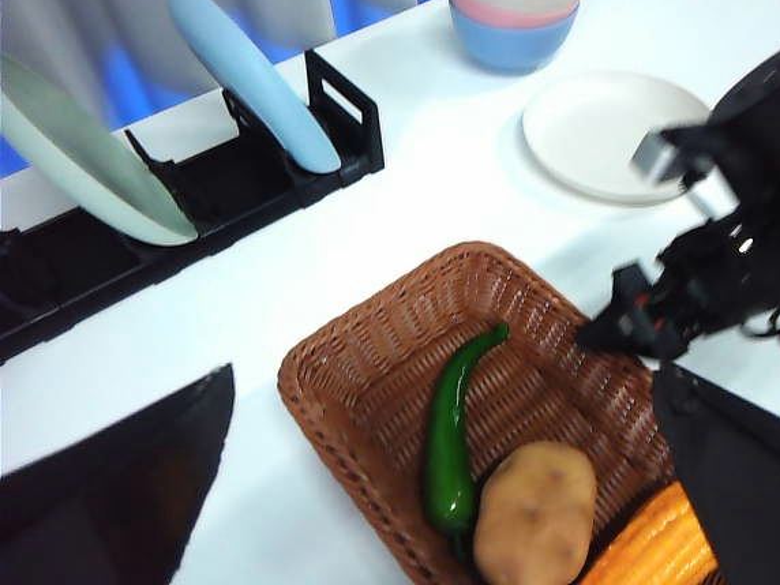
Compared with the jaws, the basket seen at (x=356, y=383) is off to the left.
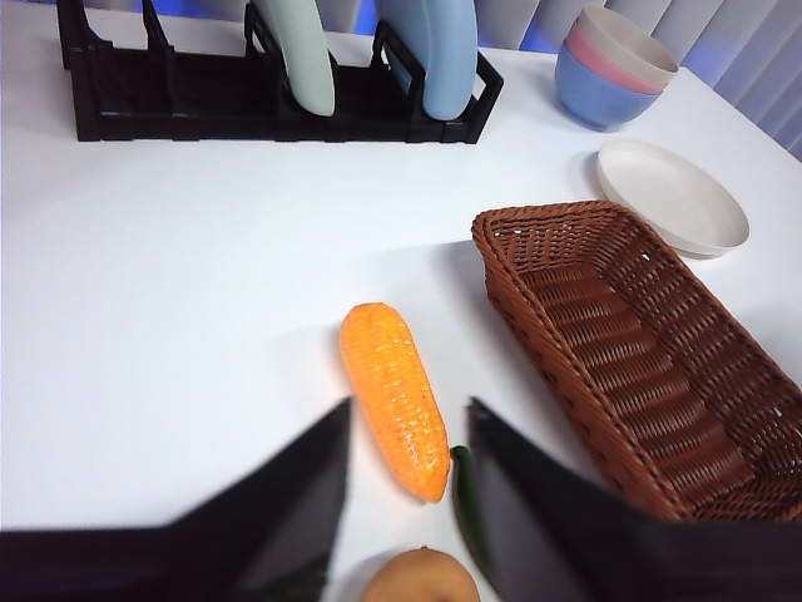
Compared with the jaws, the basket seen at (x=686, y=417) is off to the right.
